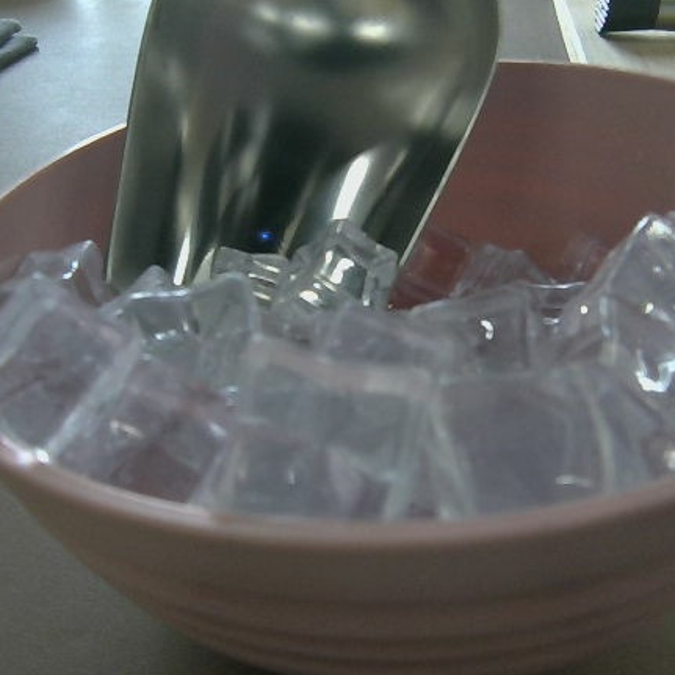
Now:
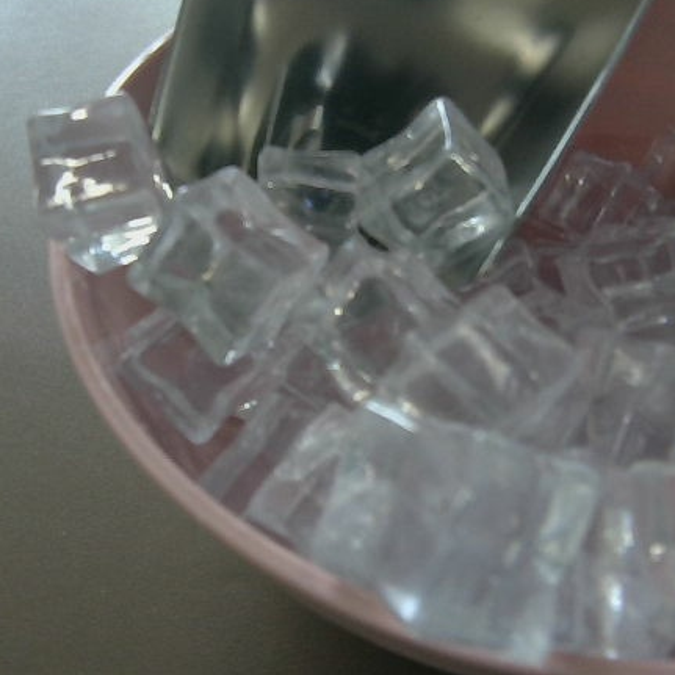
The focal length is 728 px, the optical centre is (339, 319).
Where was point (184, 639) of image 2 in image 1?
out of view
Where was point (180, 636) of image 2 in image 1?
out of view
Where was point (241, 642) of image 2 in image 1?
out of view
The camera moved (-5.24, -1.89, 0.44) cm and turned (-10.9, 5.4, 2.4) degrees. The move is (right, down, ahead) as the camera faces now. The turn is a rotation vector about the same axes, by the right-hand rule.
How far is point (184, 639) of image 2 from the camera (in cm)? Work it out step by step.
In image 1: out of view, so can't triangulate
Depth by eye ≈ 18.1 cm
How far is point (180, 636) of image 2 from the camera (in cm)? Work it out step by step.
In image 1: out of view, so can't triangulate
Depth by eye ≈ 18.1 cm
